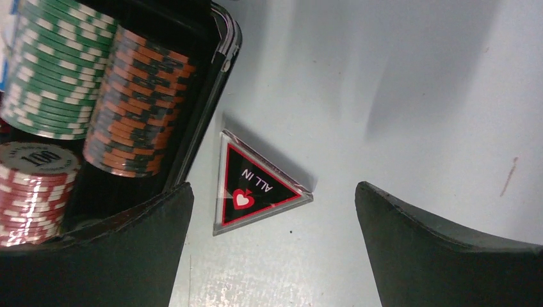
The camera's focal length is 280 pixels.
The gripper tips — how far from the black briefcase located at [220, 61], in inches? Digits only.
2.7

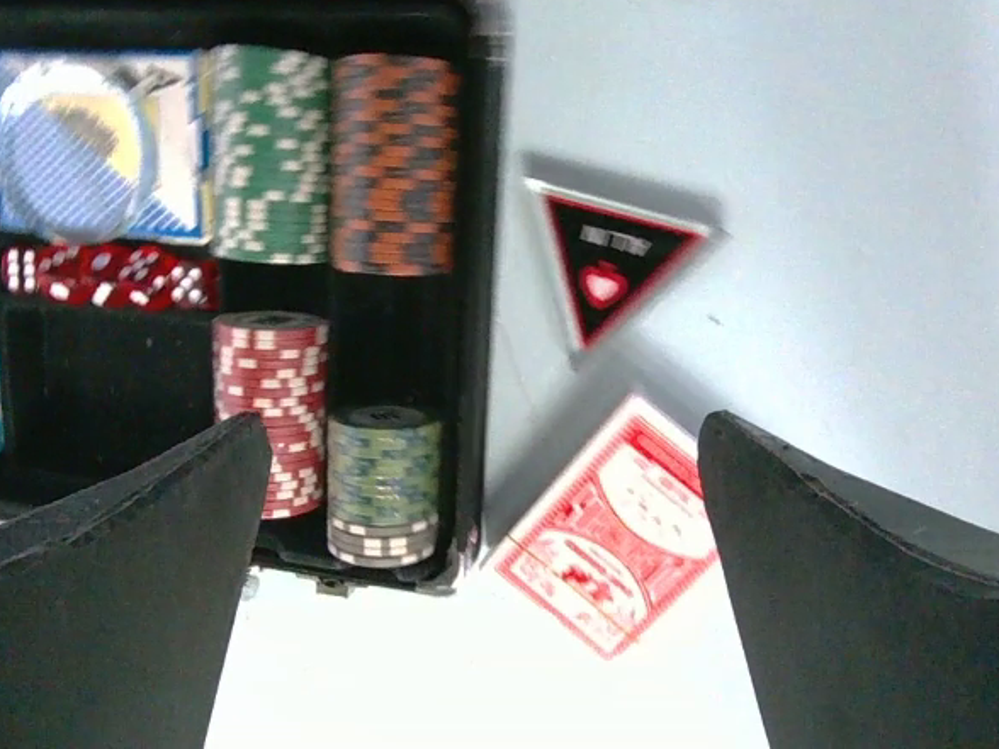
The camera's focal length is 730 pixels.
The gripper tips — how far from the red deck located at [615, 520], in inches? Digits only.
4.9

